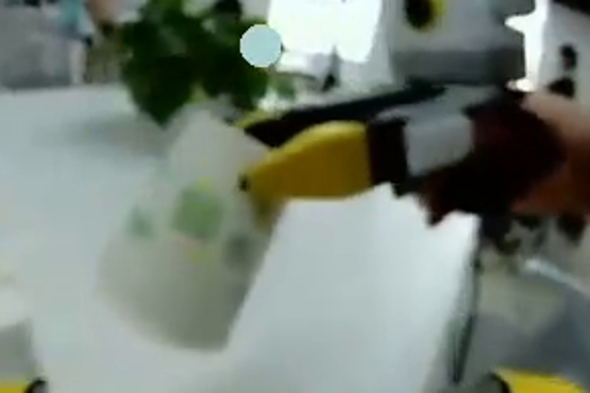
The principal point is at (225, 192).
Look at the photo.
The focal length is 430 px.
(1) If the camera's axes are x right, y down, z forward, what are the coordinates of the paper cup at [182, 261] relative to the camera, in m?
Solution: (-0.027, 0.024, 0.159)
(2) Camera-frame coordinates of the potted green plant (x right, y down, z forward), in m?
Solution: (-0.130, -0.246, 0.698)
